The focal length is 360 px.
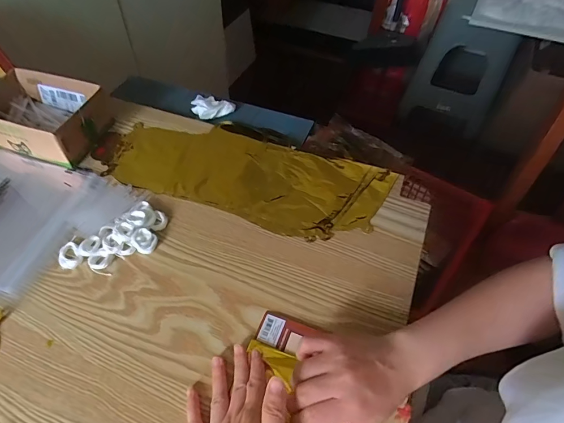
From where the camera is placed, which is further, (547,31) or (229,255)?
(547,31)

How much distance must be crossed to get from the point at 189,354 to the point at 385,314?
223 mm

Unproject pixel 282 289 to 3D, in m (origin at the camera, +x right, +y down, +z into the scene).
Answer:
(0.000, 0.094, 0.437)

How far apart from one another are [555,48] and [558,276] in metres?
1.618

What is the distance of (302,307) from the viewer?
0.423 m

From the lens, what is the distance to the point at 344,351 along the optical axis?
0.335 meters

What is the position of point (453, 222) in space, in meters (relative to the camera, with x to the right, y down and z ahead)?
(0.431, 0.028, 0.962)

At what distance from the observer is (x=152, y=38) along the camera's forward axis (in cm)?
133.7

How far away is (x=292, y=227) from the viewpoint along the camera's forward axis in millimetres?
488

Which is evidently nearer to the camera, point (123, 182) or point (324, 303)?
point (324, 303)

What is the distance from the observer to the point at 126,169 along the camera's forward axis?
21.59 inches

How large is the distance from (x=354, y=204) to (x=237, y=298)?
0.214m

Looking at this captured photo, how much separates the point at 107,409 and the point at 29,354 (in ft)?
0.376

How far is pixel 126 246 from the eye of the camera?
1.485 feet

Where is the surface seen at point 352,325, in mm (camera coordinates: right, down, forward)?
(77, 127, 414)

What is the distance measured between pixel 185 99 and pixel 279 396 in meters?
0.624

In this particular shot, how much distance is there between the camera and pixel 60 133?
1.671ft

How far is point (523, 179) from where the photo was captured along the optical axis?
33.46 inches

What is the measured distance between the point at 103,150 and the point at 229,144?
8.27 inches

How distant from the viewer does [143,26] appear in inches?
51.35

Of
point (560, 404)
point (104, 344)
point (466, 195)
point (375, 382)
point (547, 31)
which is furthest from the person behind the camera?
point (547, 31)

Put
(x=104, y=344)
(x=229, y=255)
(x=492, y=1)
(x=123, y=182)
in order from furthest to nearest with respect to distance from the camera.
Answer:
(x=492, y=1) → (x=123, y=182) → (x=229, y=255) → (x=104, y=344)

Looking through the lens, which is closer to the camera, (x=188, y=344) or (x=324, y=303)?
(x=188, y=344)
